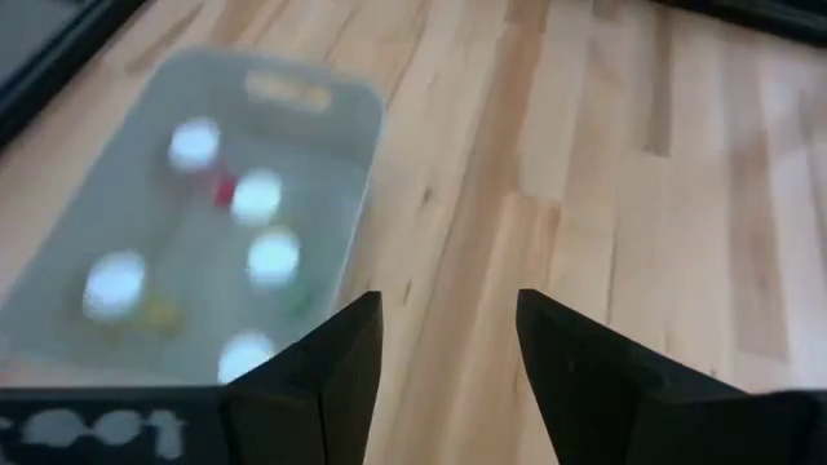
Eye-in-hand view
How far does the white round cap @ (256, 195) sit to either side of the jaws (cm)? 10.1 centimeters left to line up with the white round cap @ (256, 195).
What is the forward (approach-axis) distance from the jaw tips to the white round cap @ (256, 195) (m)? Still 0.133 meters.
